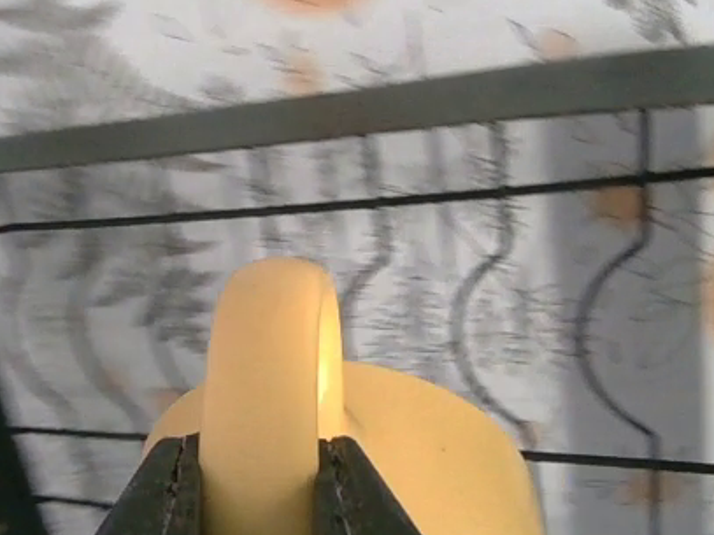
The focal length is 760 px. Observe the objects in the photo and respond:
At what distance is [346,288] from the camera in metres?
0.273

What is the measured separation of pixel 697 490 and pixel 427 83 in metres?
0.162

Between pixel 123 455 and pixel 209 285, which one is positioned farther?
pixel 123 455

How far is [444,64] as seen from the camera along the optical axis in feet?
0.756

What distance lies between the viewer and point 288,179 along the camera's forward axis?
259 millimetres

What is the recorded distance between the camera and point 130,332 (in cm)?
30.7

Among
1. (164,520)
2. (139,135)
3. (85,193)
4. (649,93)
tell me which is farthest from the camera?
(85,193)

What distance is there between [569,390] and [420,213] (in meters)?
0.077

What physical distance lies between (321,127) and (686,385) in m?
0.151

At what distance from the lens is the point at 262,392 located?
88 millimetres

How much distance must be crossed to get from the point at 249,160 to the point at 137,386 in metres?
0.120

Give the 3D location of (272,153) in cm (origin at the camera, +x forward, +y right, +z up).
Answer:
(25.6, -2.9, 3.9)

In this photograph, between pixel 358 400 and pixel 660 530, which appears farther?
pixel 660 530

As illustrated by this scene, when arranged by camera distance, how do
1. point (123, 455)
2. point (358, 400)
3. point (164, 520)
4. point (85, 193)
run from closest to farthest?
point (164, 520), point (358, 400), point (85, 193), point (123, 455)

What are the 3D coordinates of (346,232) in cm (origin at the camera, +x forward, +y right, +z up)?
(26.3, -0.4, 1.2)

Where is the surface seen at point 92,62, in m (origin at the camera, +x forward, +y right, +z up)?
(0.258, -0.095, 0.073)

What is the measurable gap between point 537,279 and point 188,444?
0.606 ft

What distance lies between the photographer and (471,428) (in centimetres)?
13.5

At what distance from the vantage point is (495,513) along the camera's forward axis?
0.409 ft

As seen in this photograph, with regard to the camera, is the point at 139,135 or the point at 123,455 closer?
the point at 139,135

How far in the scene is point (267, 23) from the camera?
0.237 m

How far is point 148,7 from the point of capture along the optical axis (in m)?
0.244

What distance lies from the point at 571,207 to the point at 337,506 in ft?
0.608
